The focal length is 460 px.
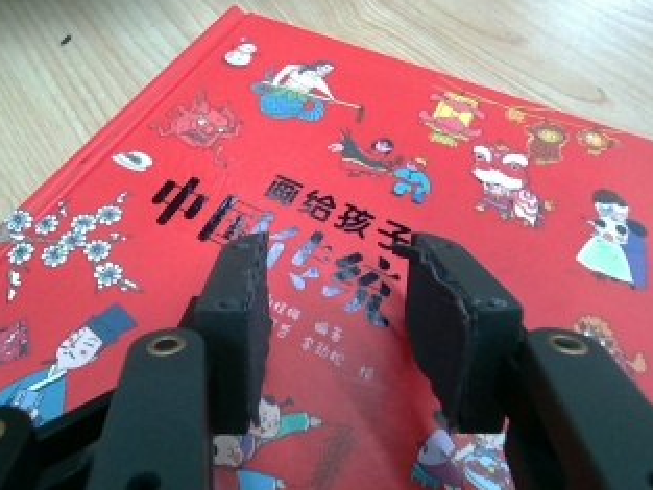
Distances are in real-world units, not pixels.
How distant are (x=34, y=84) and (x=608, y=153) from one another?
20.4cm

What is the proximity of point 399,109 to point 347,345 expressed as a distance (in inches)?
3.29

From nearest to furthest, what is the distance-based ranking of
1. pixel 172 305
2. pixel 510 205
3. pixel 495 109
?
pixel 172 305 < pixel 510 205 < pixel 495 109

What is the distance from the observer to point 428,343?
0.08 meters

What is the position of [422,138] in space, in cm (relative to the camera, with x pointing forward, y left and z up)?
(14.5, -3.0, 3.4)

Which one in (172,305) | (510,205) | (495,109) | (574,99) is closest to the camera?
(172,305)

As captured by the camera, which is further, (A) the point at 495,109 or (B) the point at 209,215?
(A) the point at 495,109

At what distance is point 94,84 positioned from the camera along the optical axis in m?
0.17

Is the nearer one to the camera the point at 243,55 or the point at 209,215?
the point at 209,215

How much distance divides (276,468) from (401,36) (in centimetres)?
17.2

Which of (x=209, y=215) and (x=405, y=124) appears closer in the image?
(x=209, y=215)

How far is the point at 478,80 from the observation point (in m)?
0.18

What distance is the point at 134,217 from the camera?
0.409ft

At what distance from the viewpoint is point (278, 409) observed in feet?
0.33

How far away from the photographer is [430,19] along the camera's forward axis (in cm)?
19.9

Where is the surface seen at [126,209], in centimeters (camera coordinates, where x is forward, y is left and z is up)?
(12.6, 5.7, 1.0)

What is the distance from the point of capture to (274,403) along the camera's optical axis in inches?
3.95

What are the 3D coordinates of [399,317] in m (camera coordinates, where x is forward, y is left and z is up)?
(0.113, -0.018, -0.018)

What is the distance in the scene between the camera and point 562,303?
117mm

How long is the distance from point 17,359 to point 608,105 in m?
0.21

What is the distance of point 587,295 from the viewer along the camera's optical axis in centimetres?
11.9

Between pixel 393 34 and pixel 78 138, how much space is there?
0.433 feet

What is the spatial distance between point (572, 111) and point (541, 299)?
91 mm
